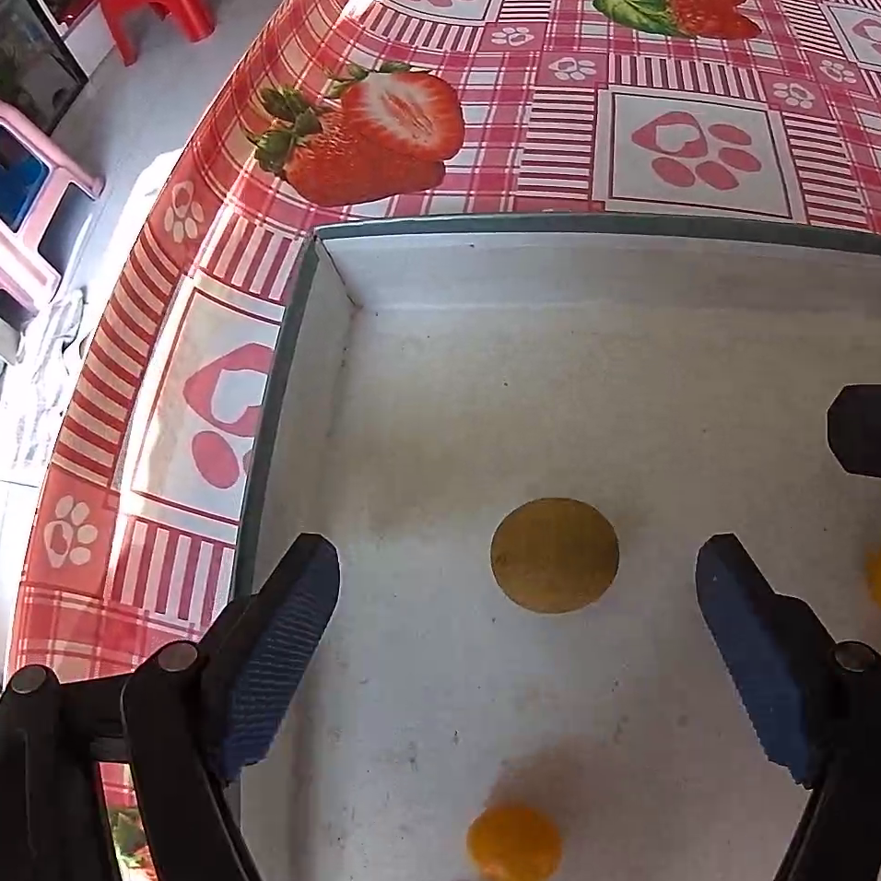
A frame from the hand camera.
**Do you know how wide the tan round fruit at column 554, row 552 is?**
27 millimetres

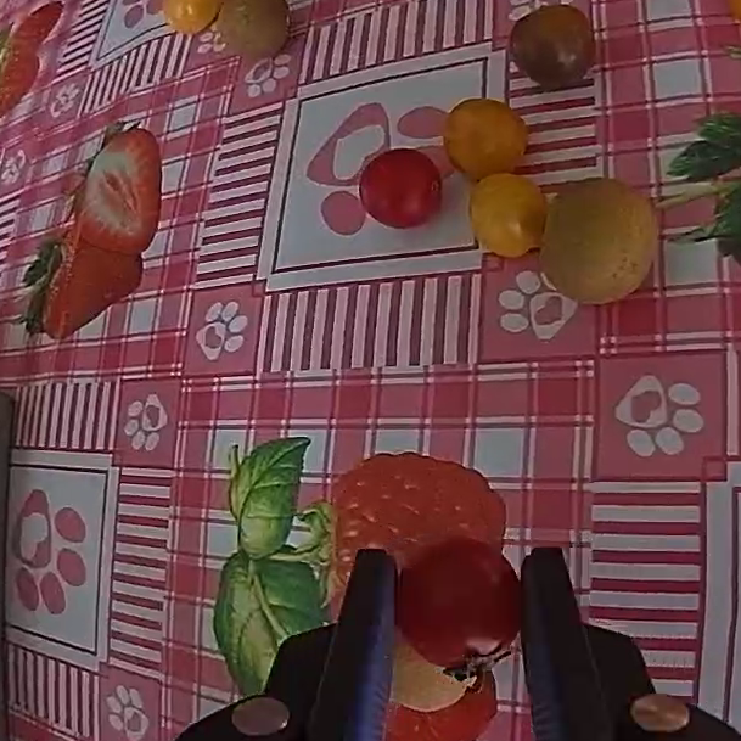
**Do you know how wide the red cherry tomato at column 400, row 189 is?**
22 millimetres

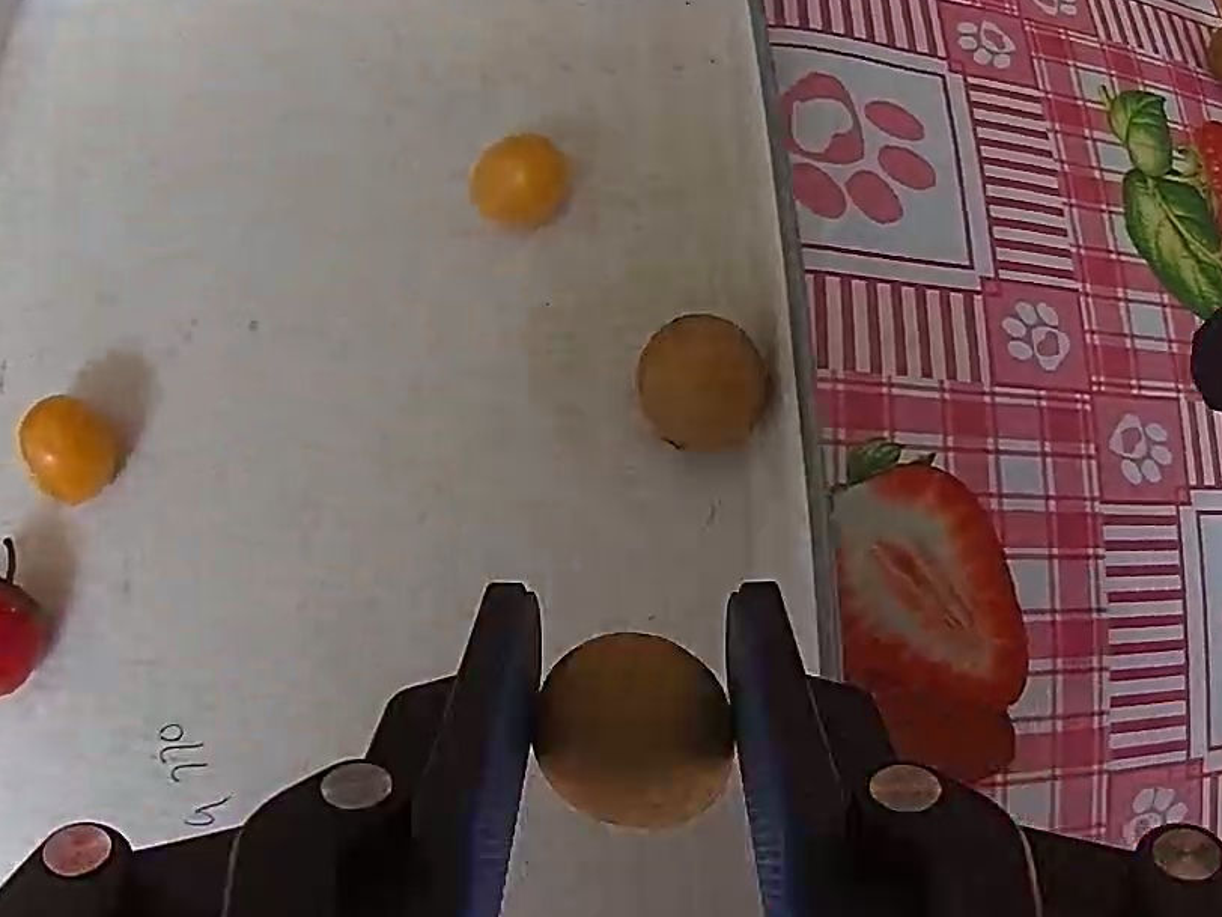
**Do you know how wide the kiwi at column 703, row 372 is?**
26 millimetres

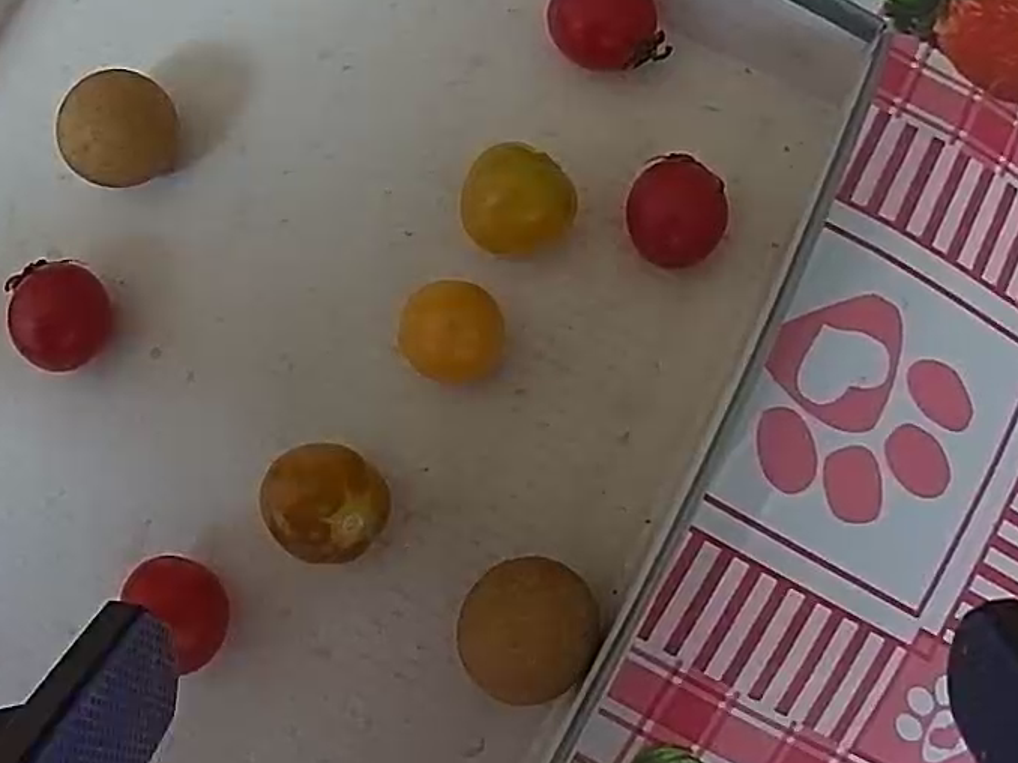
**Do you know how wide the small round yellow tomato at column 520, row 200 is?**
21 millimetres

